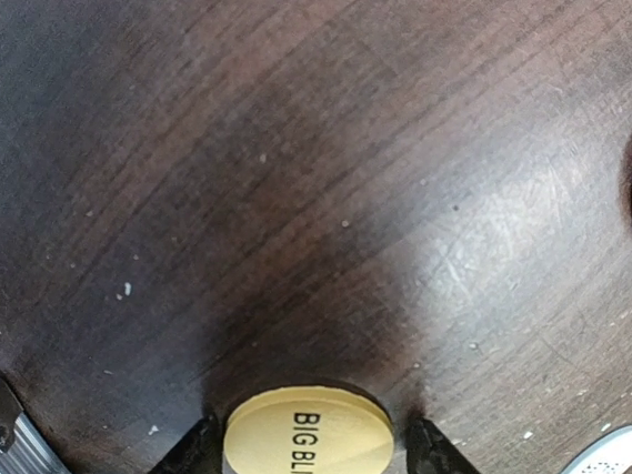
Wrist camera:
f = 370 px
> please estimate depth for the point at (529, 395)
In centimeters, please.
9.0 cm
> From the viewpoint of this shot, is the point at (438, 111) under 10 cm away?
Yes
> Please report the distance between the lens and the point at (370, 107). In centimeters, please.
6.3 cm
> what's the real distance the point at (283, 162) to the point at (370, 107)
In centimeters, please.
1.9 cm
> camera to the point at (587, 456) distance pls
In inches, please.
4.0 in
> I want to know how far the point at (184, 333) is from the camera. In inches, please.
3.1 in
